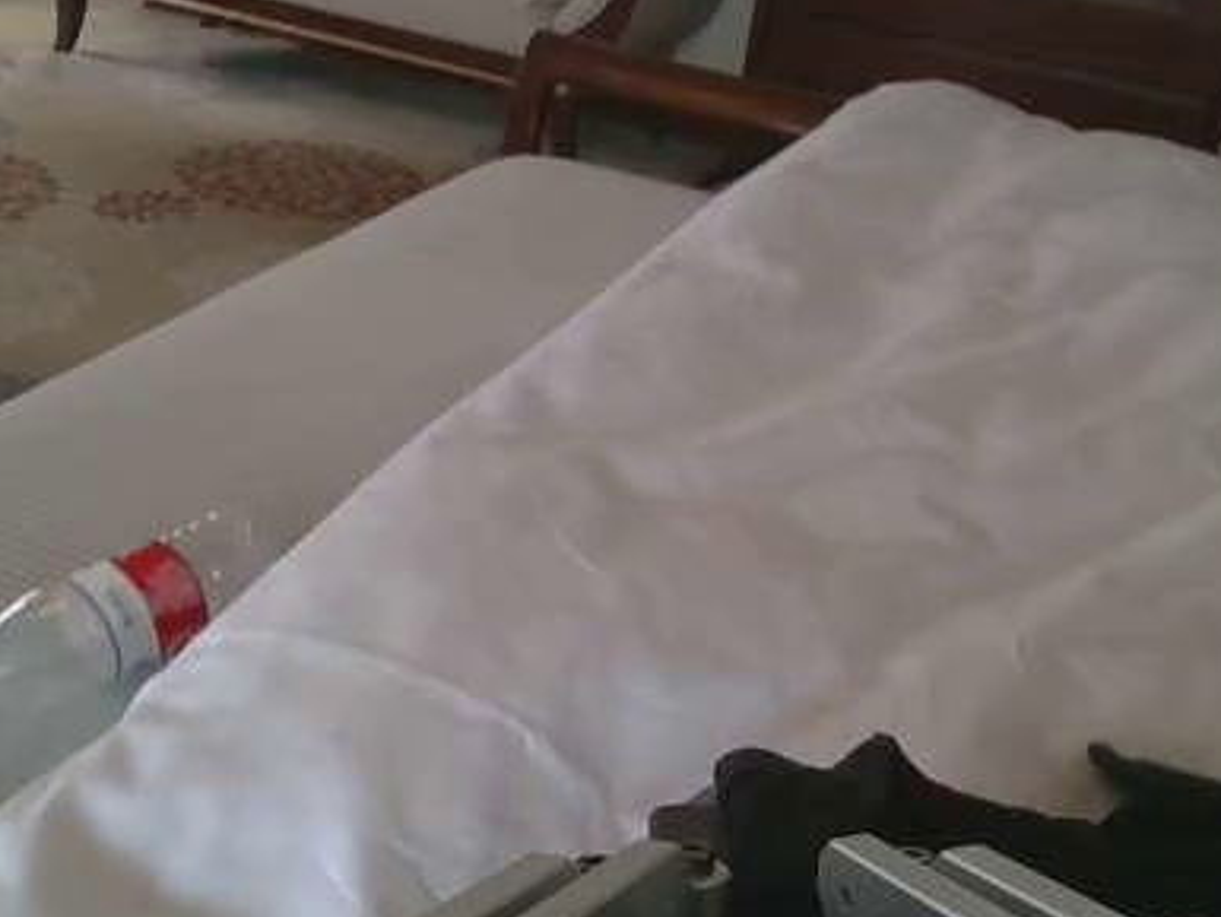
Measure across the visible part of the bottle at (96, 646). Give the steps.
Actual size ≈ 6.4 cm
Edges: (67, 579), (114, 687)
Size in the image = √((114 − 67)² + (687 − 579)²) = 118 px
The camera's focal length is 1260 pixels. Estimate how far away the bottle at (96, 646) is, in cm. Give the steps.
Depth = focal length × actual size / size in the image = 1260 × 6.4 / 118 = 68.3 cm
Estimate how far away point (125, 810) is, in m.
0.375
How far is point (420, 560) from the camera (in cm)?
49.6
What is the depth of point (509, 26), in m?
3.009
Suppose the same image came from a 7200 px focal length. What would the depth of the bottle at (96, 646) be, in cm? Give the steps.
Depth = focal length × actual size / size in the image = 7200 × 6.4 / 118 = 390.5 cm
